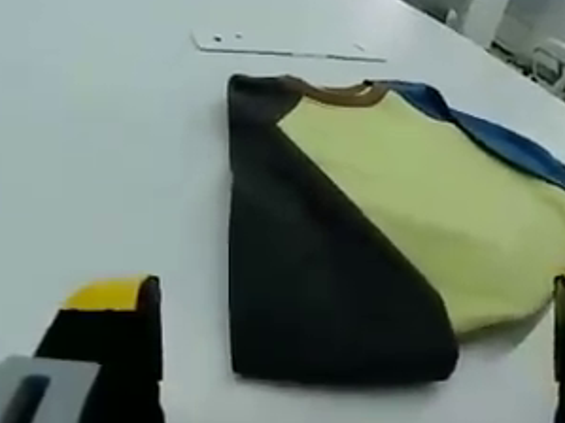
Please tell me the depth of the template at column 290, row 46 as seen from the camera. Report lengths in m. 0.491 meters
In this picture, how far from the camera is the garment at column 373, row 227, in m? 0.246 meters
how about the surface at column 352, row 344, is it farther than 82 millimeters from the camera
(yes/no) yes
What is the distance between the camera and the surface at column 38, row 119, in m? 0.265 meters
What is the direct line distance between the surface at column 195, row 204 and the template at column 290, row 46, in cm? 32.5 centimeters
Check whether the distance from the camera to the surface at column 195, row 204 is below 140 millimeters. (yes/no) no
